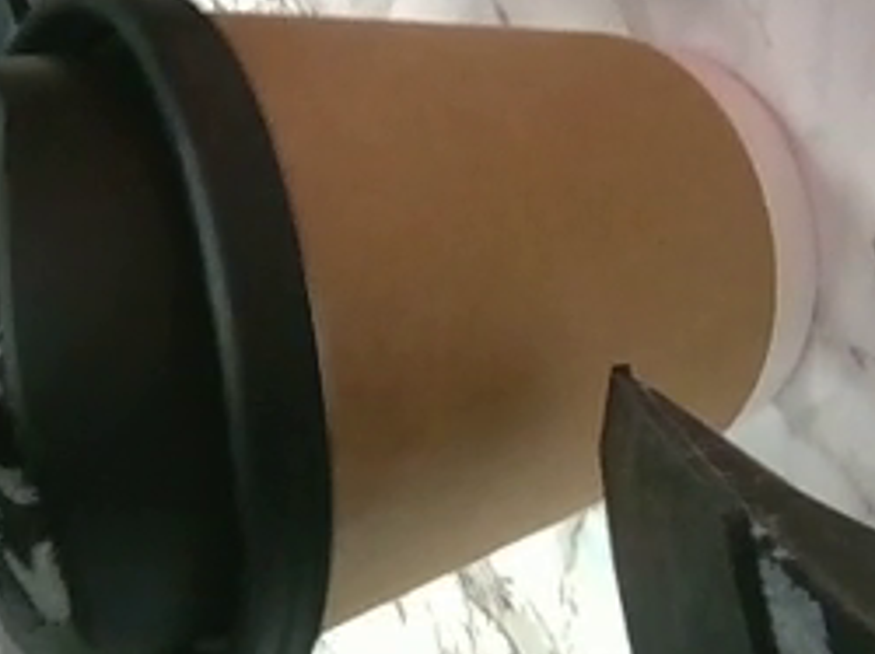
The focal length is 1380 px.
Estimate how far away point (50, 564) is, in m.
0.14
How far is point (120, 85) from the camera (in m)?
0.14
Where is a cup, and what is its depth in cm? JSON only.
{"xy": [288, 288], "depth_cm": 13.2}
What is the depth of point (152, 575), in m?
0.14
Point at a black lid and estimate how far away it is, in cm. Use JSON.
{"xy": [110, 285], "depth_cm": 12.9}
